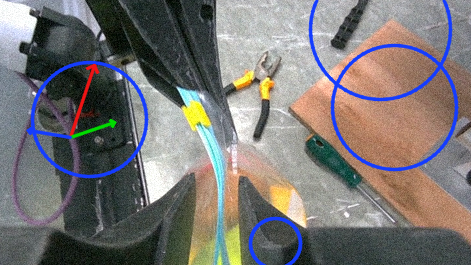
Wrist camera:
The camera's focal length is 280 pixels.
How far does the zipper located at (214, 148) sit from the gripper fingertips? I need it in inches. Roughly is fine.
1
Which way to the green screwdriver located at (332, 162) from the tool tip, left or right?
right
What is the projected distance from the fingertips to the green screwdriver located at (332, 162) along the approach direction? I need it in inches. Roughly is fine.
6
